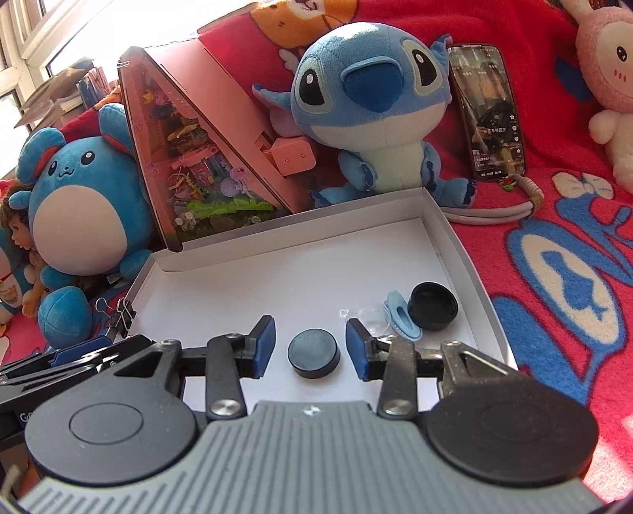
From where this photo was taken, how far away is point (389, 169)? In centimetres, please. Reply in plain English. From the viewpoint of this photo, point (389, 169) is 25.0cm away.
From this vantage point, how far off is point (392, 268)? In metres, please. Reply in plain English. The camera sees point (392, 268) at a depth of 0.230m.
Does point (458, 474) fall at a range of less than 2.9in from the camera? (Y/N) Y
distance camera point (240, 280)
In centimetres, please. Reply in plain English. Measured from the camera, point (240, 280) is 27.1cm away.
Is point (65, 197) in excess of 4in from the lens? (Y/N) Y
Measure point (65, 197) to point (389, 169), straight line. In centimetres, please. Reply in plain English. distance from point (65, 197) to point (389, 169) is roughly 35.2cm
